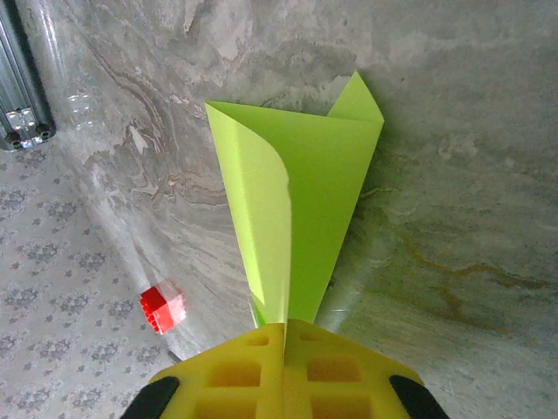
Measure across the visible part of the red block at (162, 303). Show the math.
Physical size: about 5.7 cm
Edges: (151, 287), (175, 323)
Size in the image = sqrt((175 - 151)^2 + (323 - 287)^2) = 43 px
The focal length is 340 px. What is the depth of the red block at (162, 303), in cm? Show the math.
Distance from the camera = focal length * physical size / size in the image = 340 * 5.7 / 43 = 45.1 cm
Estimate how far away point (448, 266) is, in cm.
8.1
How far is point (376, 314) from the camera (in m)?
0.111
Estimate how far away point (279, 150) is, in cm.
9.1
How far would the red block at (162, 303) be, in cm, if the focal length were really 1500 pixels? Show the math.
Distance from the camera = focal length * physical size / size in the image = 1500 * 5.7 / 43 = 198.8 cm
